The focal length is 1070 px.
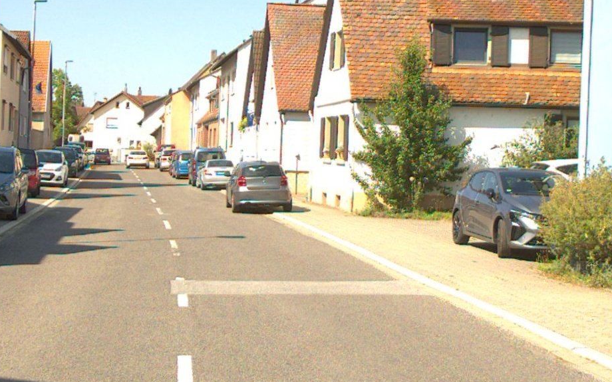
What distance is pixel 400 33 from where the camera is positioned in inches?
1261

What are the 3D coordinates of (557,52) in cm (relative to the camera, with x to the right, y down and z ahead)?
(730, -383, 3130)

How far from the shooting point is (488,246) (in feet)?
64.3

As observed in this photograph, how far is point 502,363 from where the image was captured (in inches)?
339

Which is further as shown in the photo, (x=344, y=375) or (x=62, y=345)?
(x=62, y=345)

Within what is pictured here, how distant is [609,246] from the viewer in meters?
14.7

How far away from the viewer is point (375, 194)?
3055 cm

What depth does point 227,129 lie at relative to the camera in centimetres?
6793

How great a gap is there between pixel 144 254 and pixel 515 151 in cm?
1557

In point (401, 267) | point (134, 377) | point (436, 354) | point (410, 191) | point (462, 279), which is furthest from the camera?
point (410, 191)

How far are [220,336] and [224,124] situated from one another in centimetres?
6248

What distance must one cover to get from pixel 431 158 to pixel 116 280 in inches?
647

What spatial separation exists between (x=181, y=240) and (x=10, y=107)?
1697 inches

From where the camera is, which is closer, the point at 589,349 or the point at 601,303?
the point at 589,349

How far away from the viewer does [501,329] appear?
1036 cm

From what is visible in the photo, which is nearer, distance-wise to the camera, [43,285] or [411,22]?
[43,285]

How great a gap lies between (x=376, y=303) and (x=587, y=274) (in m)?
3.95

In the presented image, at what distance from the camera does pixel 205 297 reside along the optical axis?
494 inches

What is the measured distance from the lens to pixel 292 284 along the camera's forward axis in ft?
46.2

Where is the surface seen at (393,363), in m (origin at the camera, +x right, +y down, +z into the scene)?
(0.69, 1.30, 8.54)

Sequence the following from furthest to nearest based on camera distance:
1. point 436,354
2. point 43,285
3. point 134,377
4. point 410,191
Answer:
point 410,191, point 43,285, point 436,354, point 134,377

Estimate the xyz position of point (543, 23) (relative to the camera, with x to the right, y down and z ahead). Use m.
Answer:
(6.81, -4.59, 30.92)

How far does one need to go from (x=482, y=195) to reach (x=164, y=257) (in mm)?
5886
